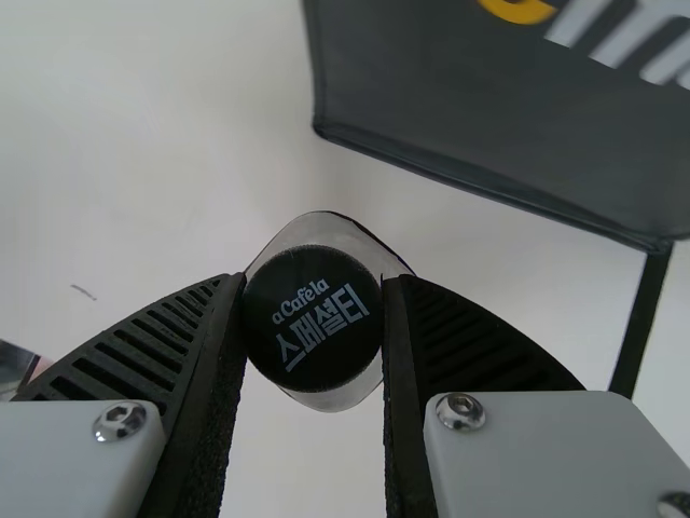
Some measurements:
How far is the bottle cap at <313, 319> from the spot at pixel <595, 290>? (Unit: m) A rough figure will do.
0.30
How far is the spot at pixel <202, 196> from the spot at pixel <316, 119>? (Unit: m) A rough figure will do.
0.11
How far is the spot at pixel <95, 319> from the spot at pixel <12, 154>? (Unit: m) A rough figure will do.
0.15
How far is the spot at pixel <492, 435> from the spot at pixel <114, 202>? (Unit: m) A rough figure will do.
0.35
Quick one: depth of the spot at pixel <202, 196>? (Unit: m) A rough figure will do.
0.33
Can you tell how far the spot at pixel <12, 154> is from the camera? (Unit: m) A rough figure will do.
0.34
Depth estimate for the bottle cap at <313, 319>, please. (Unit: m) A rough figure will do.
0.11
